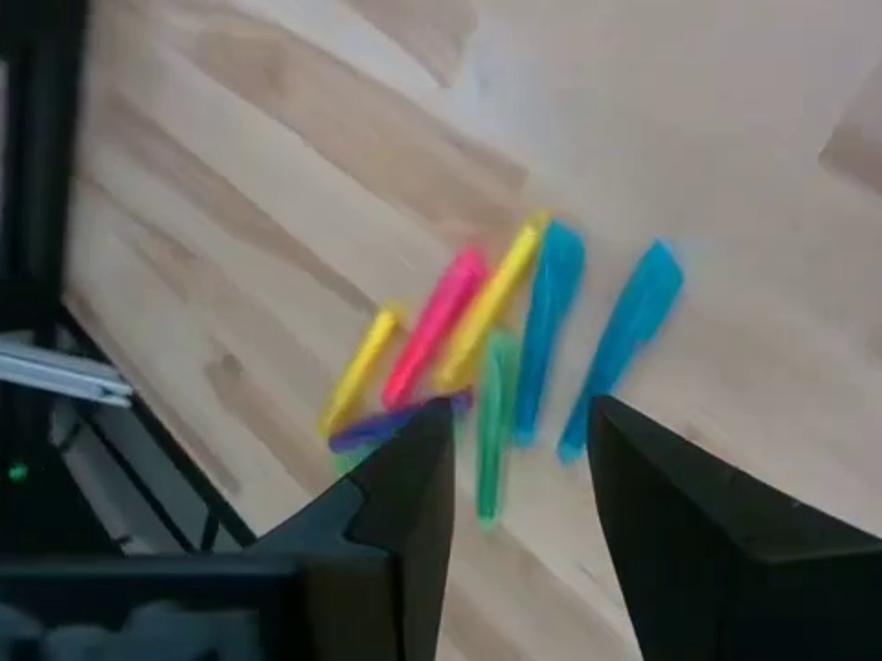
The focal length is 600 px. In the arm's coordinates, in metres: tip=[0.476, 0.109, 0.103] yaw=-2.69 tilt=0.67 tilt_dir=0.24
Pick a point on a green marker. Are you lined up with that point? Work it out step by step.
Green marker: at (498, 388)
Where the gripper would land if lowered vertically: (714, 327)
Offset right in the picture ≈ -0.075 m
Offset up in the picture ≈ -0.034 m
Picture right, in the arm's axes = (cos(yaw), sin(yaw)) = (cos(-2.69), sin(-2.69)) = (-0.900, -0.436)
Picture up, in the arm's axes = (-sin(yaw), cos(yaw)) = (0.436, -0.900)
Move = offset right × picture right + offset up × picture up = -0.075 × (-0.900, -0.436) + (-0.034) × (0.436, -0.900) = (0.053, 0.063) m
New position = tip + move = (0.476, 0.109) + (0.053, 0.063) = (0.529, 0.172) m
Distance to move = √(0.053² + 0.063²) = 0.082 m
Lined up (within 0.02 m)? 0.082 ≥ 0.02, so no
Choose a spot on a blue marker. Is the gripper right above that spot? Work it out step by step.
Blue marker: at (653, 287)
Where the gripper would land if lowered vertically: (714, 327)
Offset right in the picture ≈ -0.020 m
Offset up in the picture ≈ 0.011 m
Picture right, in the arm's axes = (cos(yaw), sin(yaw)) = (cos(-2.69), sin(-2.69)) = (-0.900, -0.436)
Picture up, in the arm's axes = (-sin(yaw), cos(yaw)) = (0.436, -0.900)
Move = offset right × picture right + offset up × picture up = -0.020 × (-0.900, -0.436) + 0.011 × (0.436, -0.900) = (0.023, -0.001) m
New position = tip + move = (0.476, 0.109) + (0.023, -0.001) = (0.499, 0.108) m
Distance to move = √(0.023² + (-0.001)²) = 0.023 m
Lined up (within 0.02 m)? 0.023 ≥ 0.02, so no
